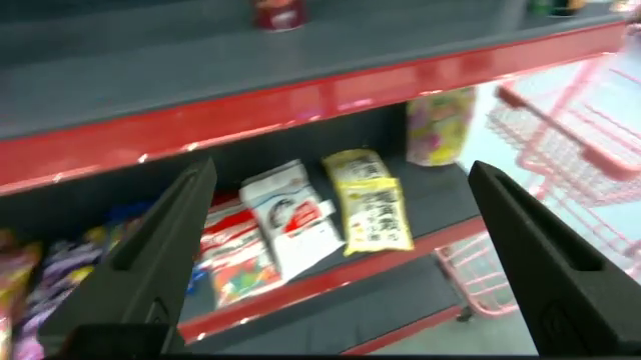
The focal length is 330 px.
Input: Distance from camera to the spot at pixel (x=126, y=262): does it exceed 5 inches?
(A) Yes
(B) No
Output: B
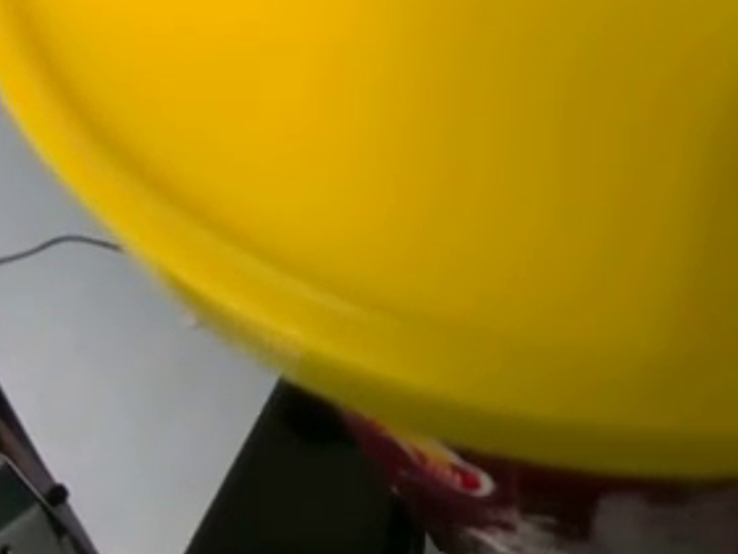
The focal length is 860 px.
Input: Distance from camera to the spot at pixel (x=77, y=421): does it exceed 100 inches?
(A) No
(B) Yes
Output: A
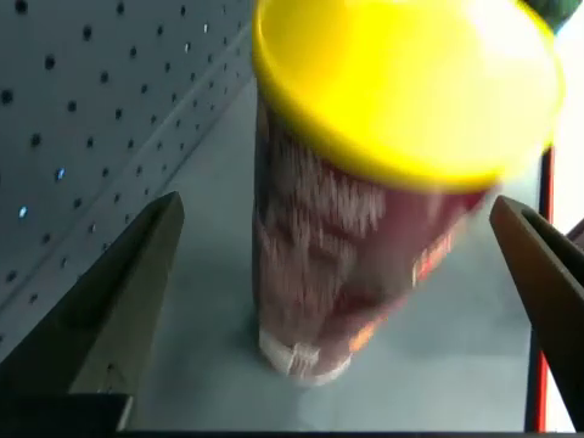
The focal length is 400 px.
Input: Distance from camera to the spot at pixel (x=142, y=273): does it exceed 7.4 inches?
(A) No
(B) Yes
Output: A
